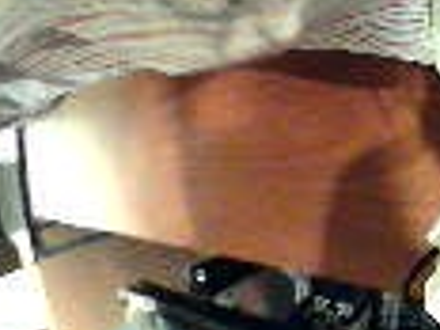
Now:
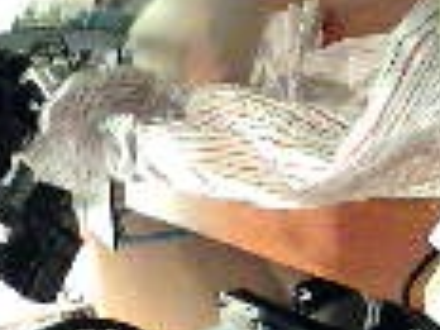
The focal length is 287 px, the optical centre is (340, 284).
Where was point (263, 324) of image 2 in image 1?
[163, 317]
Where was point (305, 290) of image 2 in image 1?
[203, 271]
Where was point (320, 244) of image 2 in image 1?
[175, 207]
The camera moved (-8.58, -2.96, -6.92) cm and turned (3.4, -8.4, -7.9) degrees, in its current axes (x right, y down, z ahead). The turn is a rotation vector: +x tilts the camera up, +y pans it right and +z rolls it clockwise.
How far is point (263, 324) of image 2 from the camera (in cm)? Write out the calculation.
Same point in image 1: (163, 317)
Lens distortion: too large to triangulate
Depth: about 52.8 cm
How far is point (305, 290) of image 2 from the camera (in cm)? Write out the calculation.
Same point in image 1: (203, 271)
Lens distortion: too large to triangulate
Depth: about 51.3 cm
